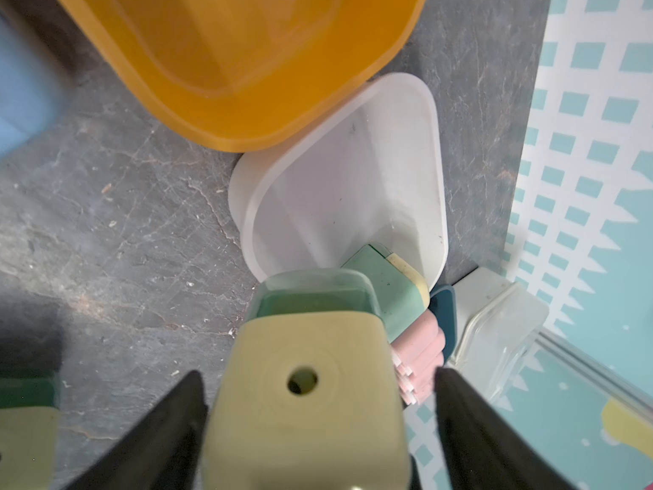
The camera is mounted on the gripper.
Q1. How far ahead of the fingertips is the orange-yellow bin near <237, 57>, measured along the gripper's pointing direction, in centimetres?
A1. 13.5cm

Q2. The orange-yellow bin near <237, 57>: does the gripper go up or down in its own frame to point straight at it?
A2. up

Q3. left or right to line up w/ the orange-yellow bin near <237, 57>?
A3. left

